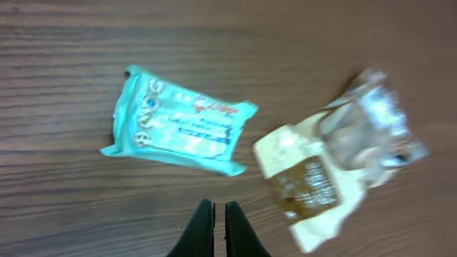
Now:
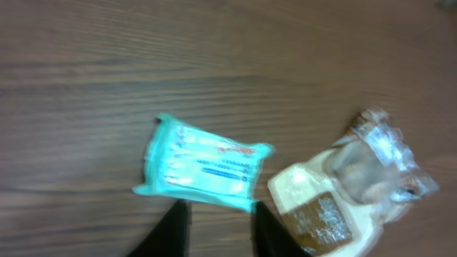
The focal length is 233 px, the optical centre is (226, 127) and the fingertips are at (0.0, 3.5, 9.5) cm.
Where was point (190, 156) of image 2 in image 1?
[164, 115]
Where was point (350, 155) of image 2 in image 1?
[343, 118]
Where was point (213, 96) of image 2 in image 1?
[193, 49]
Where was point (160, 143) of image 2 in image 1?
[130, 100]
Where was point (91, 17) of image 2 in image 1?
out of view
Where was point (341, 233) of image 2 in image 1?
[326, 198]
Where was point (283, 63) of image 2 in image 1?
[275, 15]
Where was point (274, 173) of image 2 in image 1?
[259, 136]
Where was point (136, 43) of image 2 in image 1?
out of view
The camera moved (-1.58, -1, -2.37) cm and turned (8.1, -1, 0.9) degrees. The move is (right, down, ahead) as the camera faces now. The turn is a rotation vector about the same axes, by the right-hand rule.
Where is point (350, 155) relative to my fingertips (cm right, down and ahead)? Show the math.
In image 1: (343, 118)
Lens distortion: small
With the camera's turn undone = (343, 118) rotated by (-8.1, 1, -0.9) degrees = (349, 149)
Disparity in y = 149 - 155 = -6 px, too small to triangulate
Depth by eye ≈ 30.6 cm
Right of the camera ≈ 16.5 cm
Down from the camera ≈ 3.7 cm
From the fingertips = (right, down, depth) - fingertips = (16.5, 3.7, 30.6) - (0.0, 3.5, 9.5) = (16.5, 0.2, 21.1) cm
Between the fingers? no
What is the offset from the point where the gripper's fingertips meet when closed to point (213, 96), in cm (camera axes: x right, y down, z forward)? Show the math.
In image 1: (193, 49)
Lens distortion: small
With the camera's turn undone = (193, 49) rotated by (-8.1, 1, -0.9) degrees = (197, 85)
Disparity in x = 197 - 213 = -16 px
Pixels from centre = 197 - 226 = -29 px
Depth = (focal length * move right - pixels from centre * move ahead) / disparity = (233 * (-1.58) - (-29) * (-2.37)) / (-16) = (-368.14 - 68.73) / (-16) = -436.87 / (-16) = 27.3 cm
Right of the camera = (x - centre x) * depth / focal length = (213 - 226) * 27.3 / 233 = -1.5 cm
Down from the camera = (y - centre y) * depth / focal length = (96 - 127) * 27.3 / 233 = -3.6 cm
From the fingertips = (right, down, depth) - fingertips = (-1.5, -3.6, 27.3) - (0.0, 3.5, 9.5) = (-1.5, -7.1, 17.8) cm
Between the fingers? no
